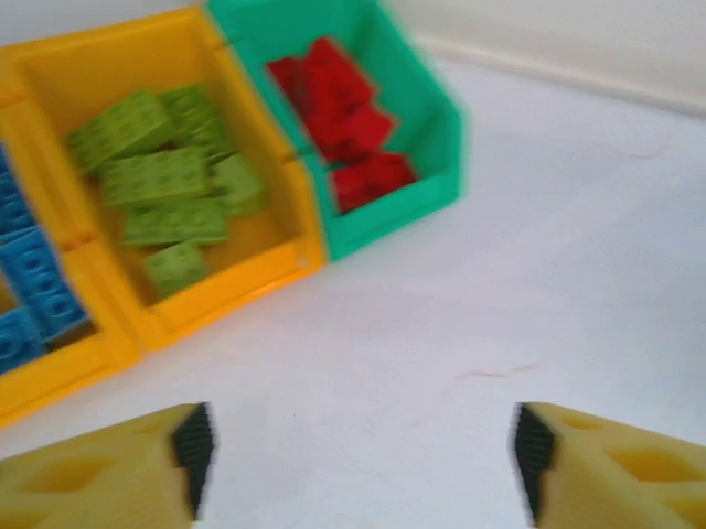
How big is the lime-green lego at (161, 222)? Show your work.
Real span ≈ 6.4 cm
Edges: (124, 223), (226, 221)
Span in pixels = √((226 - 124)² + (223 - 221)²) = 102 px
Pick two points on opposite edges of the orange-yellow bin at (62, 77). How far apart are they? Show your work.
Real span ≈ 17.9 cm
Edges: (95, 30), (233, 308)
Span in pixels = √((233 - 95)² + (308 - 30)²) = 310 px
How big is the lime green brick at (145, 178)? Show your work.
Real span ≈ 6.6 cm
Edges: (101, 186), (207, 169)
Span in pixels = √((207 - 101)² + (186 - 169)²) = 107 px
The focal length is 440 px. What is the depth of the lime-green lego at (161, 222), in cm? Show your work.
Distance = focal length × real span / span in pixels = 440 × 6.4 / 102 = 27.6 cm
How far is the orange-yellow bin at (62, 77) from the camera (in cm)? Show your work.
Distance = focal length × real span / span in pixels = 440 × 17.9 / 310 = 25.4 cm
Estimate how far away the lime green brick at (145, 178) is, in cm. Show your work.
Distance = focal length × real span / span in pixels = 440 × 6.6 / 107 = 27.1 cm
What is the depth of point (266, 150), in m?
0.259
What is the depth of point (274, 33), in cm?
31.4
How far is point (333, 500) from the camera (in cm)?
26.7
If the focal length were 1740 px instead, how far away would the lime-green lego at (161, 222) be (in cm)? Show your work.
Distance = focal length × real span / span in pixels = 1740 × 6.4 / 102 = 109.2 cm
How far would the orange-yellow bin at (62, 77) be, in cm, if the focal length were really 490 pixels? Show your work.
Distance = focal length × real span / span in pixels = 490 × 17.9 / 310 = 28.3 cm
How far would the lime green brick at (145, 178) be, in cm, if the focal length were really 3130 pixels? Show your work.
Distance = focal length × real span / span in pixels = 3130 × 6.6 / 107 = 193.1 cm
